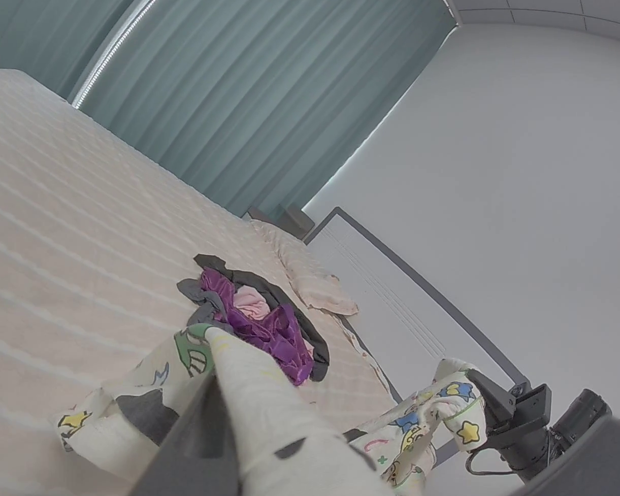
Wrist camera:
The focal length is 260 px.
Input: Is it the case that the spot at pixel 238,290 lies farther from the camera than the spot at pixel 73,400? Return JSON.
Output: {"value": true}
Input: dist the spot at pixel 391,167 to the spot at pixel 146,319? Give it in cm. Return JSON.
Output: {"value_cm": 170}
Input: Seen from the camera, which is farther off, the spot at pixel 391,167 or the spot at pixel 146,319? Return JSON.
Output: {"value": "spot at pixel 391,167"}
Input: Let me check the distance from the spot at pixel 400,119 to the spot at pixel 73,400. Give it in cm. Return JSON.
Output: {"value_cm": 223}
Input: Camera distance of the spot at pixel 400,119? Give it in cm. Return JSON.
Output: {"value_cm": 186}
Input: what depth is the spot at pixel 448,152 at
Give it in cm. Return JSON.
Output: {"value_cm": 150}
